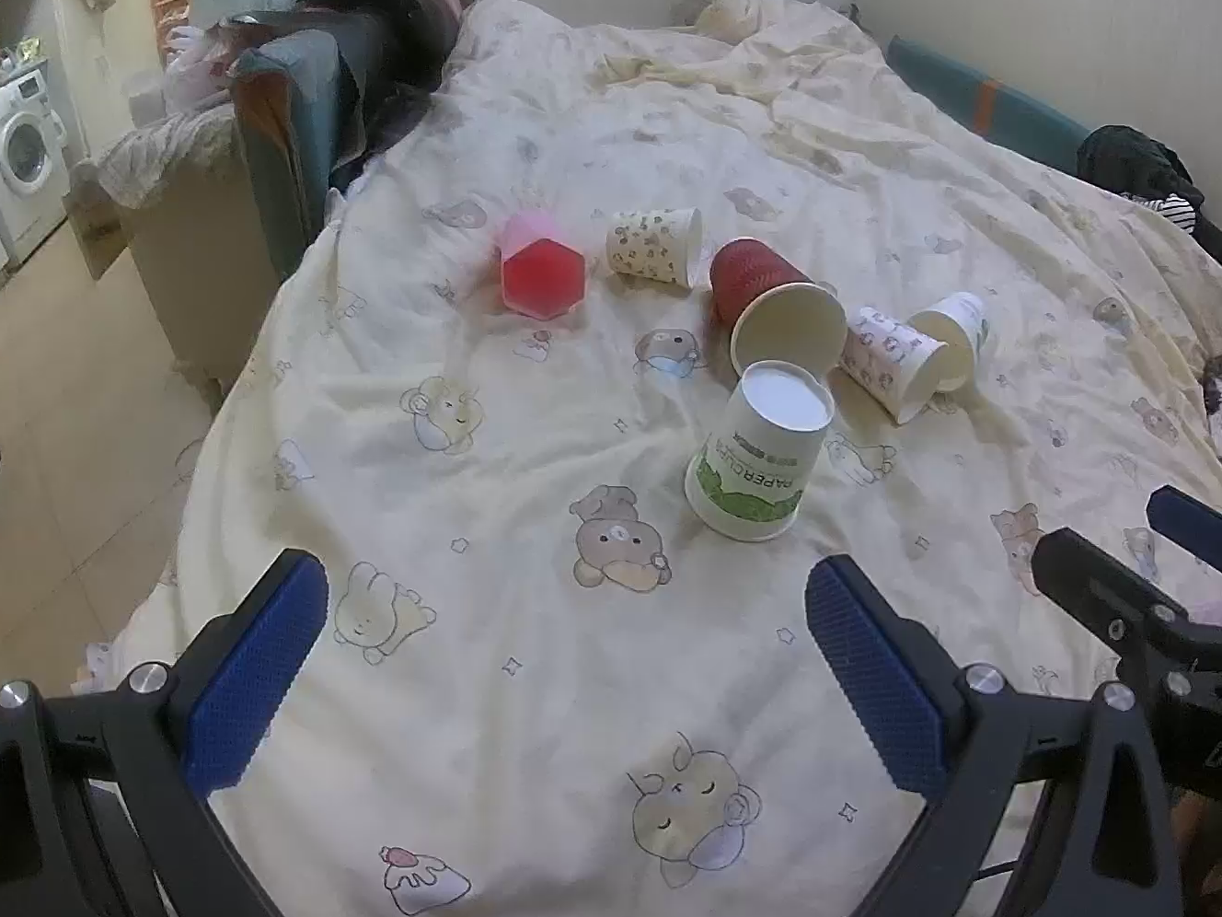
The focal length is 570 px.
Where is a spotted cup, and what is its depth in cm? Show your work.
Pixel: (654, 247)
Endpoints: (611, 230), (698, 251)
Size in the image = √((698 - 611)² + (251 - 230)²) = 89 px
Real size ≈ 7.4 cm
Depth = focal length × real size / size in the image = 570 × 7.4 / 89 = 47.4 cm
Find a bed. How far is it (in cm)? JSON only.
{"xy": [562, 725], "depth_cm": 19.9}
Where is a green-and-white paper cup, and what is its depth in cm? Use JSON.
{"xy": [760, 454], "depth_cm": 26.6}
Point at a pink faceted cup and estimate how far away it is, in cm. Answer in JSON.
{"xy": [544, 270], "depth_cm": 40.8}
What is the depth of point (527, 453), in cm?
33.4
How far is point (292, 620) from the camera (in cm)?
9.0
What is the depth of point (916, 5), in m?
1.132
